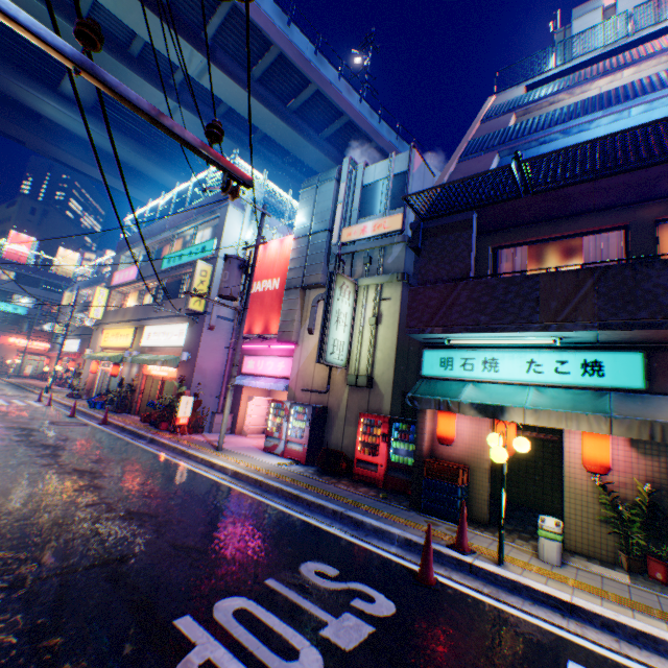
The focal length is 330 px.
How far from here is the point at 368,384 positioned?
463 inches

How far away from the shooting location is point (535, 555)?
6301mm

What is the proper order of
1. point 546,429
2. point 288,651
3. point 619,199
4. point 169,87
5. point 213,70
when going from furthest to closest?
point 169,87 → point 213,70 → point 546,429 → point 619,199 → point 288,651

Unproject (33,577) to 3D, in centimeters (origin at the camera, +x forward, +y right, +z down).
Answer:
(409, -367, 298)

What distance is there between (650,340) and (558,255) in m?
2.93

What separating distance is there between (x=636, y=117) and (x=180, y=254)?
20349 mm

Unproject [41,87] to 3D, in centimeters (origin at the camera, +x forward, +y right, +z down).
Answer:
(2873, -2519, -2124)

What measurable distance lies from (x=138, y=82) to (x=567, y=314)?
31677mm

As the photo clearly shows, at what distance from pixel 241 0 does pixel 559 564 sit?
906 centimetres

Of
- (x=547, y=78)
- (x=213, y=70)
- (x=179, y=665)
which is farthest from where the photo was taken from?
(x=213, y=70)

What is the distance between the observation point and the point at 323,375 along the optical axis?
13438mm

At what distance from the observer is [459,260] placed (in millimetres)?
8000

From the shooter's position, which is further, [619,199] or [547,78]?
[547,78]

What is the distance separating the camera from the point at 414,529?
269 inches

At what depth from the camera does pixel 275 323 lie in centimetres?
1565

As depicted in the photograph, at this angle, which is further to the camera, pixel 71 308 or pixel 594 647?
pixel 71 308

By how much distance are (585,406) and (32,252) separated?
67.2 metres

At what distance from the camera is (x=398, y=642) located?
3.80 metres

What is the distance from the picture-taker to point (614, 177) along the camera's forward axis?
6512 mm

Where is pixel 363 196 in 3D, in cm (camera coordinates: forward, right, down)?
(1441, 128, -592)

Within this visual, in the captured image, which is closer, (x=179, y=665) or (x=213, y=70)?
(x=179, y=665)

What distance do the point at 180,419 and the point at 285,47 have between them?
24.5 m

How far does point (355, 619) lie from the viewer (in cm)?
410
